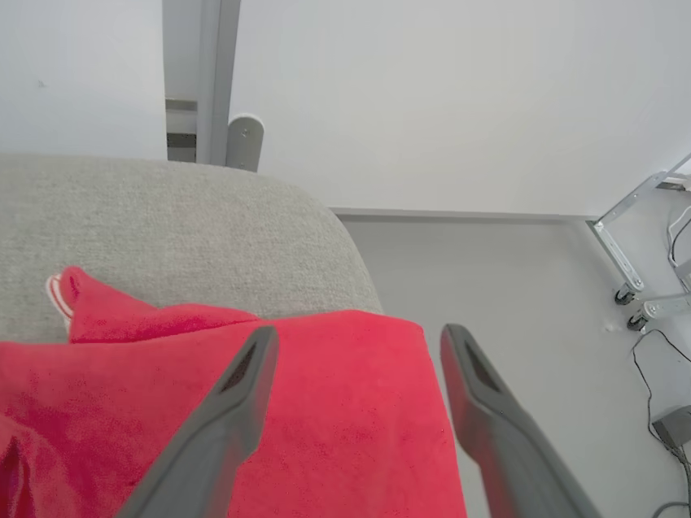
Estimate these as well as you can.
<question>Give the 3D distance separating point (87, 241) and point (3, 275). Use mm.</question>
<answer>47 millimeters</answer>
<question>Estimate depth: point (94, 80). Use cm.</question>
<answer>35.4 centimeters</answer>
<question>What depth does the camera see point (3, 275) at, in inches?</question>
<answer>8.8 inches</answer>
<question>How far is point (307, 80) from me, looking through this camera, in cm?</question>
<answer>48.4 centimeters</answer>
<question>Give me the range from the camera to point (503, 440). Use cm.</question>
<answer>7.4 centimeters</answer>
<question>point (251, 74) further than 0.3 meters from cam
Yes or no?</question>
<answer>Yes</answer>
